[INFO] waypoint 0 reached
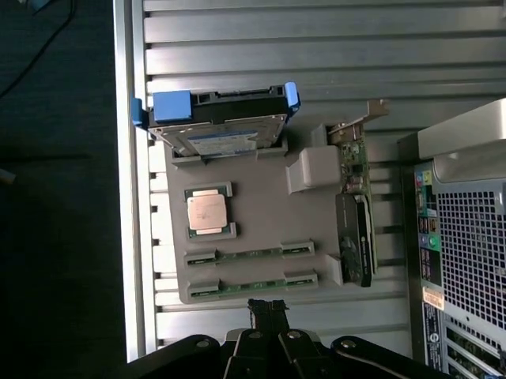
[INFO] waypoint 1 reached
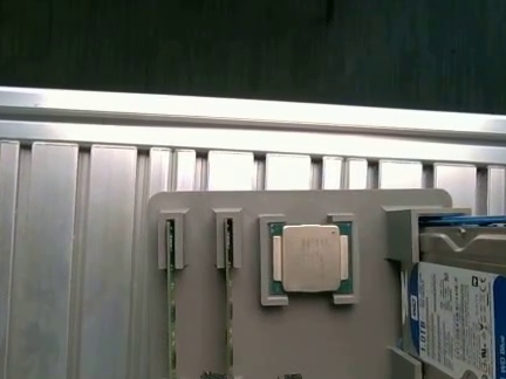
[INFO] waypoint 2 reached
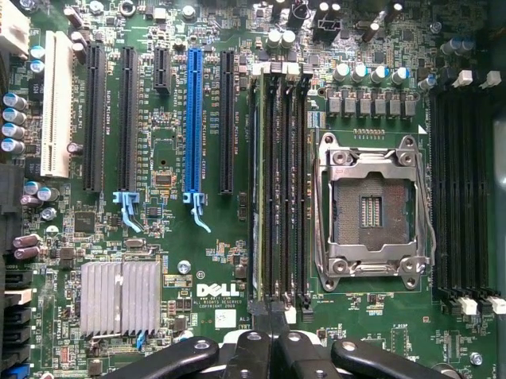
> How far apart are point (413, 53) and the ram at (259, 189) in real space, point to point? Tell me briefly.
About 14.8 centimeters, straight-line.
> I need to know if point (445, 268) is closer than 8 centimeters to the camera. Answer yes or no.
No
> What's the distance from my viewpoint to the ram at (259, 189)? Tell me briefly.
Close to 20.1 centimeters.
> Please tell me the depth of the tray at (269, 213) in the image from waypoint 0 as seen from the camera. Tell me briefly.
About 36.7 centimeters from the camera.
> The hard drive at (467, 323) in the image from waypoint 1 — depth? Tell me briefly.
The hard drive at (467, 323) in the image from waypoint 1 sits about 23.0 centimeters away.
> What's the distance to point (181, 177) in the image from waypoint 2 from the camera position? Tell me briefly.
I'd say 20.3 centimeters.
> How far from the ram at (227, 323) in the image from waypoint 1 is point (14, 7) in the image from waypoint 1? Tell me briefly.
~118.0 centimeters
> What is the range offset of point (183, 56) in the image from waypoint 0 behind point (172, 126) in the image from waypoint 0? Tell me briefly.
Around 16.2 centimeters deeper.
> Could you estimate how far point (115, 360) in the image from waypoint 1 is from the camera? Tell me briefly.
About 30.0 centimeters.
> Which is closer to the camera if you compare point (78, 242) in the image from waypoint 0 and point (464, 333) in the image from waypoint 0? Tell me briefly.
Point (464, 333) in the image from waypoint 0 is closest.
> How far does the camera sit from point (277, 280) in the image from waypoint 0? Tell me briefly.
It's about 36.1 centimeters away.
